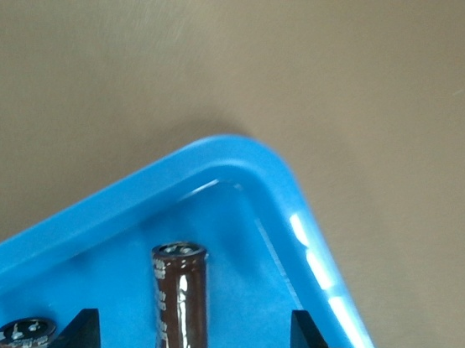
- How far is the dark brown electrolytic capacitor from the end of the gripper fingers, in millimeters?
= 13
